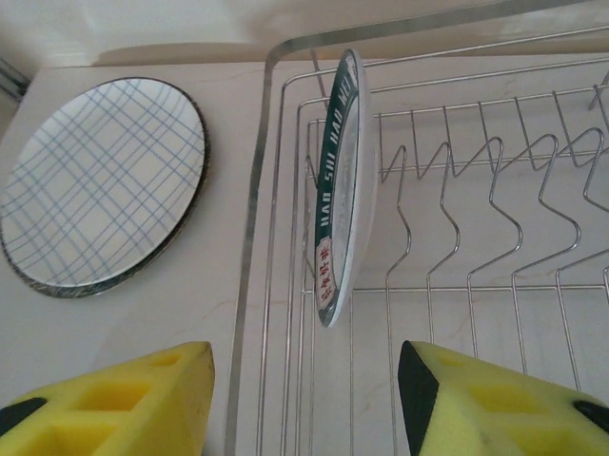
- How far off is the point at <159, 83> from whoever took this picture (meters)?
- 0.436 meters
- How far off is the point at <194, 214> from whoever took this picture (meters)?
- 0.393 meters
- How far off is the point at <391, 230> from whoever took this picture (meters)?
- 0.336 meters
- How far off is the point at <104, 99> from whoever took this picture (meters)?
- 0.456 meters
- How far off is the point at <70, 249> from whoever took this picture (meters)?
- 0.388 meters
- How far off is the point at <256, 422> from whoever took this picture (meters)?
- 0.307 meters
